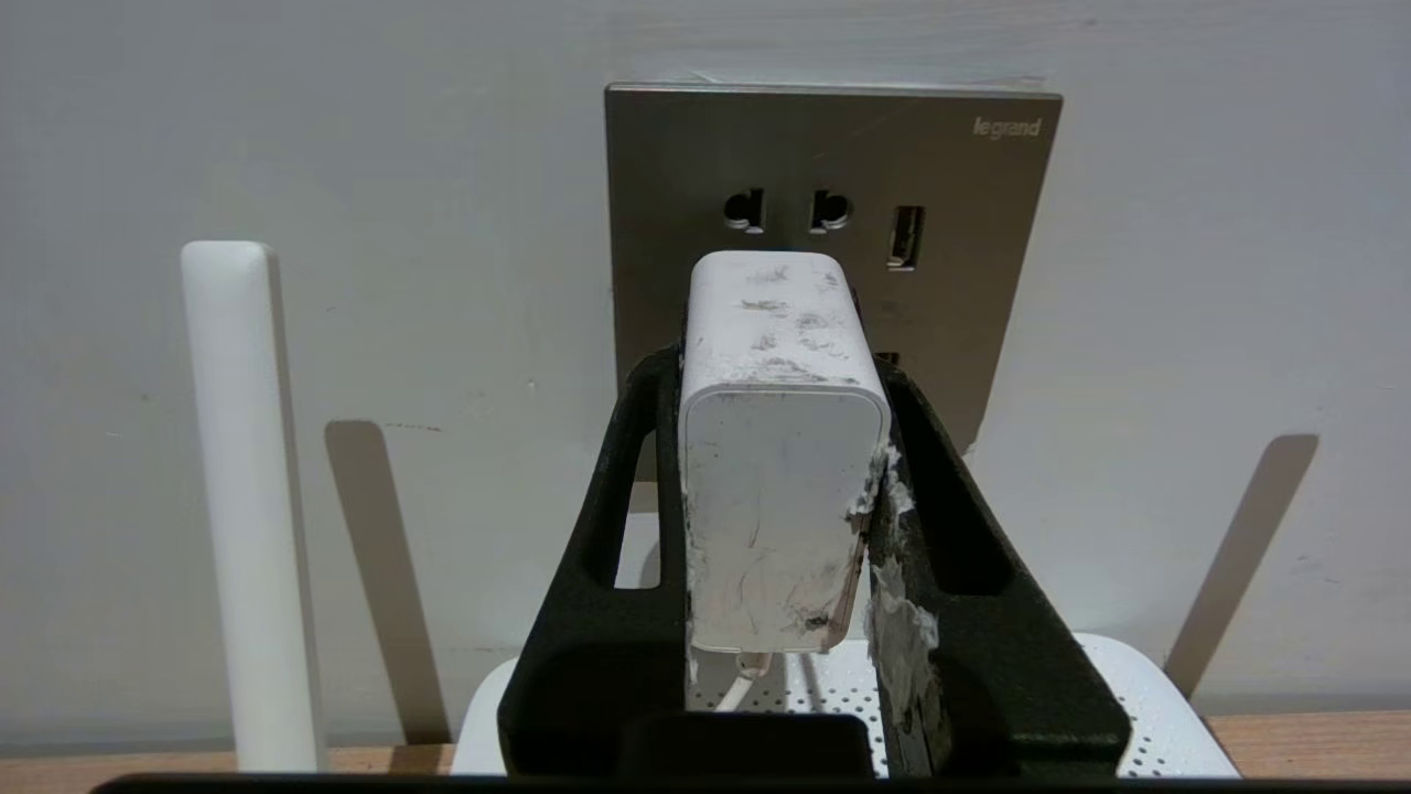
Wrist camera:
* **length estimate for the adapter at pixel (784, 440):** 6.1 centimetres.
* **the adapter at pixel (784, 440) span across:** 2.5 centimetres.
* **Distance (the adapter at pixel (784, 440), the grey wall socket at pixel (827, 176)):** 6.4 centimetres.
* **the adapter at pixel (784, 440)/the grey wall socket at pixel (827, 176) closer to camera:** The adapter.
